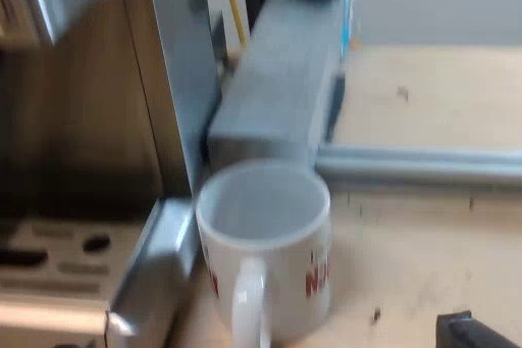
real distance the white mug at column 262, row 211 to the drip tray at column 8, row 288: 167 mm
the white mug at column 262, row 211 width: 73 mm
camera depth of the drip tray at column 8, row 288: 388 mm
